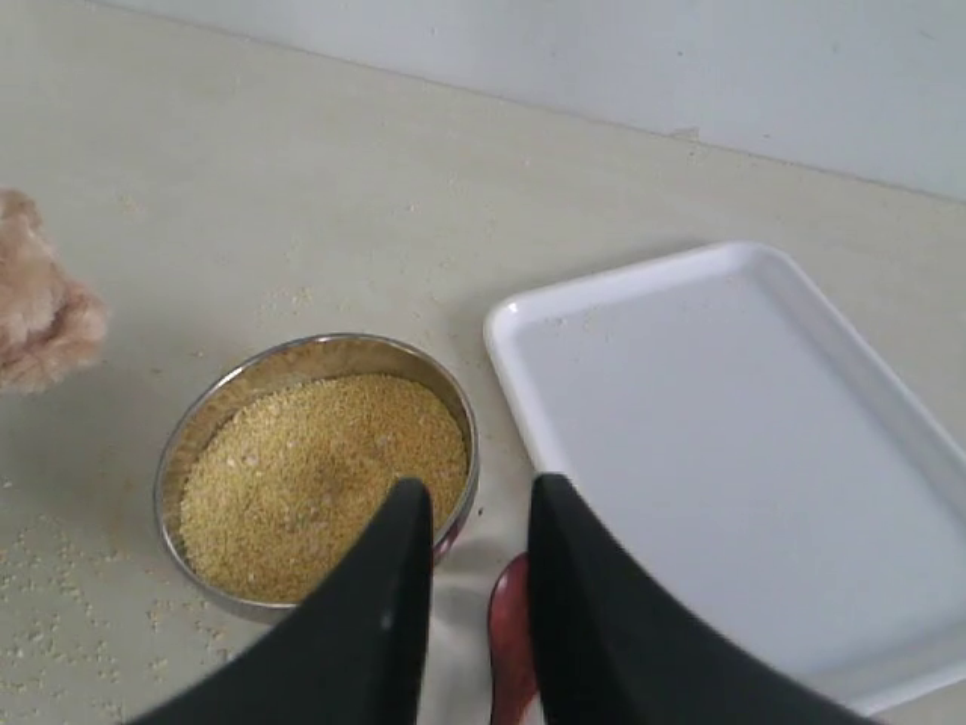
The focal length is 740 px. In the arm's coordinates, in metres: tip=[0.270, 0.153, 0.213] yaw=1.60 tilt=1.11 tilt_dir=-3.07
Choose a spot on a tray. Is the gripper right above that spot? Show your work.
Tray: at (743, 441)
Going straight down, the gripper lands: below the image
Gap right in the image ≈ 0.125 m
Gap up in the image ≈ 0.168 m
Image right, in the arm's axes = (cos(yaw), sin(yaw)) = (cos(1.60), sin(1.60)) = (-0.029, 1.000)
Image up, in the arm's axes = (-sin(yaw), cos(yaw)) = (-1.000, -0.029)
Move = gap right × image right + gap up × image up = 0.125 × (-0.029, 1.000) + 0.168 × (-1.000, -0.029) = (-0.172, 0.120) m
New position = tip + move = (0.270, 0.153) + (-0.172, 0.120) = (0.098, 0.273) m
Distance to move = √((-0.172)² + 0.120²) = 0.210 m
Lined up (within 0.02 m)? 0.210 ≥ 0.02, so no
